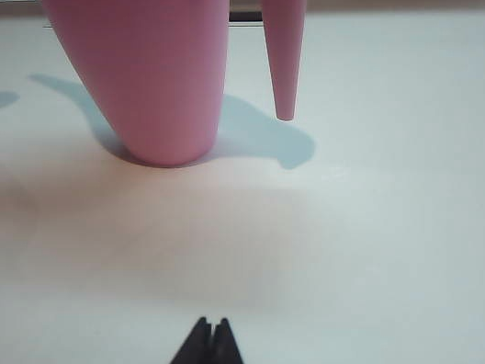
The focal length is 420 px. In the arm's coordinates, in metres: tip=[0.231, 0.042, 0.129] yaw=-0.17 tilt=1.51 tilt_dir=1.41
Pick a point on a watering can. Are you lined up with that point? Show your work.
Watering can: at (138, 55)
Going straight down, the gripper lands: below the picture
Gap right in the picture ≈ -0.061 m
Gap up in the picture ≈ 0.178 m
Picture right, in the arm's axes = (cos(yaw), sin(yaw)) = (cos(-0.17), sin(-0.17)) = (0.986, -0.169)
Picture up, in the arm's axes = (-sin(yaw), cos(yaw)) = (0.169, 0.986)
Move = gap right × picture right + gap up × picture up = -0.061 × (0.986, -0.169) + 0.178 × (0.169, 0.986) = (-0.030, 0.186) m
Goal = tip + move = (0.231, 0.042) + (-0.030, 0.186) = (0.201, 0.228) m
Length of the move = √((-0.030)² + 0.186²) = 0.188 m
Lined up (within 0.02 m)? 0.188 ≥ 0.02, so no
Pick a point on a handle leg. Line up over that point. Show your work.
Handle leg: at (283, 37)
Going straight down, the gripper lands: below the picture
Gap right in the picture ≈ 0.023 m
Gap up in the picture ≈ 0.201 m
Picture right, in the arm's axes = (cos(yaw), sin(yaw)) = (cos(-0.17), sin(-0.17)) = (0.986, -0.169)
Picture up, in the arm's axes = (-sin(yaw), cos(yaw)) = (0.169, 0.986)
Move = gap right × picture right + gap up × picture up = 0.023 × (0.986, -0.169) + 0.201 × (0.169, 0.986) = (0.057, 0.194) m
Goal = tip + move = (0.231, 0.042) + (0.057, 0.194) = (0.288, 0.236) m
Length of the move = √(0.057² + 0.194²) = 0.202 m
Lined up before moving (within 0.02 m)? 0.202 ≥ 0.02, so no
